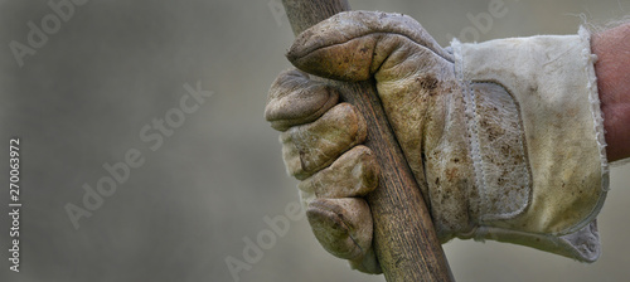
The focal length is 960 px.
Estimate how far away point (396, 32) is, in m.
0.522
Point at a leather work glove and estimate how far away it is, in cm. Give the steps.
Location: (447, 135)
Endpoints: (269, 102), (606, 163)
Span in the image = √((606 - 269)² + (163 - 102)²) = 342 px
Physical span ≈ 18.5 cm
Depth = focal length × physical span / span in the image = 960 × 18.5 / 342 = 51.9 cm
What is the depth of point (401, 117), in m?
0.521
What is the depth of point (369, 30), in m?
0.517
